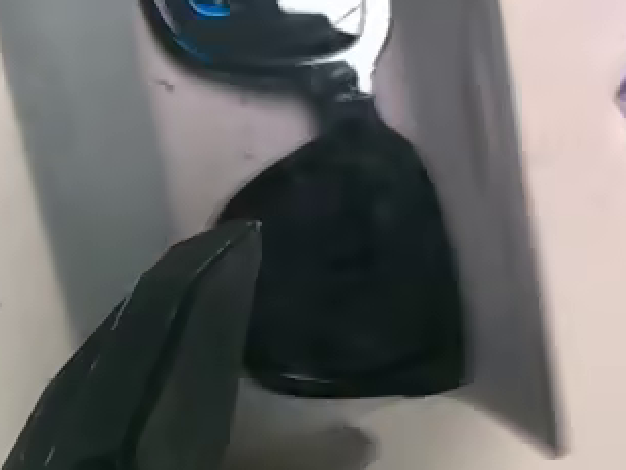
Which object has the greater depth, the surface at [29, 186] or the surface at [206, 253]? The surface at [29, 186] is farther.
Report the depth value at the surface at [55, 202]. I'd say 0.161 meters.
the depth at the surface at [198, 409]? Looks like 0.099 meters.
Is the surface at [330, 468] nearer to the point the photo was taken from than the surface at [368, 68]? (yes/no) no
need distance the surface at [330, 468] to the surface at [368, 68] Around 0.100 meters, point to point.
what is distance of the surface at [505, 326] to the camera It's roughly 0.178 meters from the lens.
